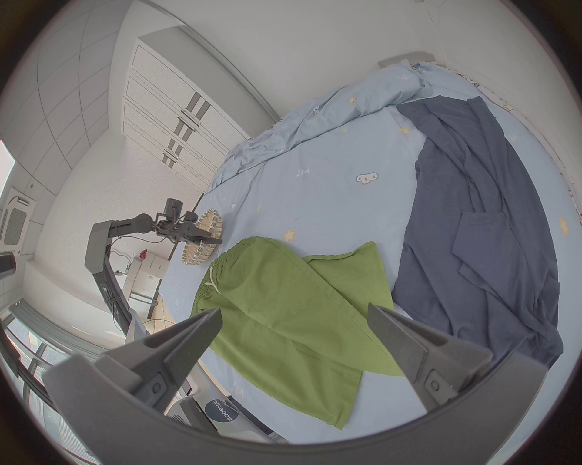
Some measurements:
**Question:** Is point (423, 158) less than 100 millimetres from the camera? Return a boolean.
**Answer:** False

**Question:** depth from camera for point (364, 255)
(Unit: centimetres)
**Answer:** About 24.4 centimetres.

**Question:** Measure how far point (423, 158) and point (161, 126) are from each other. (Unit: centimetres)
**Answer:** About 225.1 centimetres.

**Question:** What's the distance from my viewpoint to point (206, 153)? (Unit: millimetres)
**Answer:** About 1560 millimetres.

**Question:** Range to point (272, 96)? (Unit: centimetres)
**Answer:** About 129.9 centimetres.

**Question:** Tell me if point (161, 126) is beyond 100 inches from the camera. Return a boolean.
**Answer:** False

